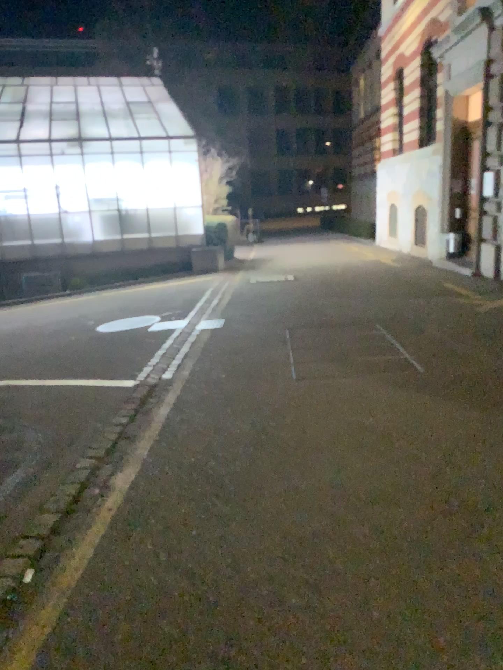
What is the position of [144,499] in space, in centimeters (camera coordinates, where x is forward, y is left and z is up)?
(304, 59, -95)

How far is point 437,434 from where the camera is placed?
3.56 m

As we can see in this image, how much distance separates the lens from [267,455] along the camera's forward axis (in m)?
3.48

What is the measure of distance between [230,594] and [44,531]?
3.66 feet

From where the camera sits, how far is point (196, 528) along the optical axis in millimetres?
2705

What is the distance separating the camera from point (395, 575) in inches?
88.1

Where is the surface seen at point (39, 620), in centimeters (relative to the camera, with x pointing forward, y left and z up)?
(214, 82, -114)

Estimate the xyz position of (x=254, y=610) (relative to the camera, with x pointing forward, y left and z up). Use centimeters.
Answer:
(212, -1, -108)

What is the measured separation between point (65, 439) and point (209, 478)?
1.30 m

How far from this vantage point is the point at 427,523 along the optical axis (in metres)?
2.59

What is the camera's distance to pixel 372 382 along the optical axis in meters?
4.68

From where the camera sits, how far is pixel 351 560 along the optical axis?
236 centimetres

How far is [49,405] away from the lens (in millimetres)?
4633

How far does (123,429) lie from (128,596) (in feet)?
6.39

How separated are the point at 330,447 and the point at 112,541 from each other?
1471 mm

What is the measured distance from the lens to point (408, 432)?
364 cm

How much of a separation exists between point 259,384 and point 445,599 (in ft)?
9.63
